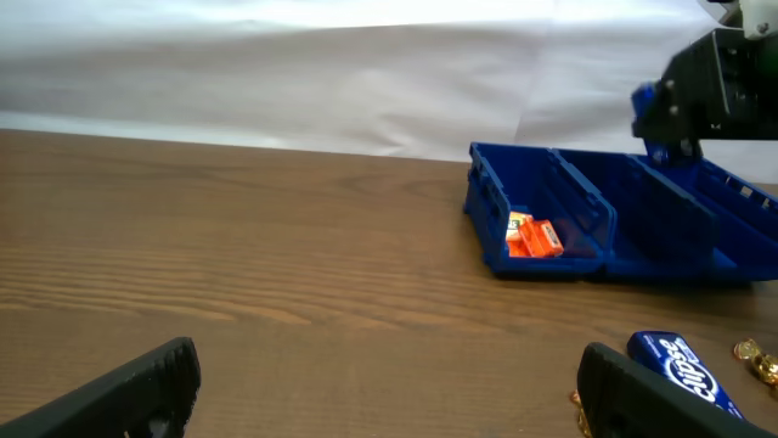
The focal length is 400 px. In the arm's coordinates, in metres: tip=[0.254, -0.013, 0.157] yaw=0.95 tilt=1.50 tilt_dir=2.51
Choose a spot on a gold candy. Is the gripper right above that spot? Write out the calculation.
Gold candy: at (749, 352)
Where the gripper would land: below the picture
Gap right in the picture: about 0.304 m
Gap up in the picture: about 0.172 m
Picture right, in the arm's axes = (cos(yaw), sin(yaw)) = (cos(0.95), sin(0.95)) = (0.582, 0.813)
Picture up, in the arm's axes = (-sin(yaw), cos(yaw)) = (-0.813, 0.582)
Move = gap right * picture right + gap up * picture up = 0.304 * (0.582, 0.813) + 0.172 * (-0.813, 0.582) = (0.037, 0.347) m
Target = tip + move = (0.254, -0.013) + (0.037, 0.347) = (0.291, 0.334) m
Distance to move = sqrt(0.037^2 + 0.347^2) = 0.349 m
Lined up (within 0.02 m)? 0.349 >= 0.02, so no
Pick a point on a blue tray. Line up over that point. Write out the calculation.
Blue tray: at (652, 223)
Where the gripper would land: below the picture
Gap right in the picture: about 0.290 m
Gap up in the picture: about 0.319 m
Picture right, in the arm's axes = (cos(yaw), sin(yaw)) = (cos(0.95), sin(0.95)) = (0.582, 0.813)
Picture up, in the arm's axes = (-sin(yaw), cos(yaw)) = (-0.813, 0.582)
Move = gap right * picture right + gap up * picture up = 0.290 * (0.582, 0.813) + 0.319 * (-0.813, 0.582) = (-0.091, 0.421) m
Target = tip + move = (0.254, -0.013) + (-0.091, 0.421) = (0.163, 0.408) m
Distance to move = sqrt((-0.091)^2 + 0.421^2) = 0.431 m
Lined up to begin with (within 0.02 m)? 0.431 >= 0.02, so no
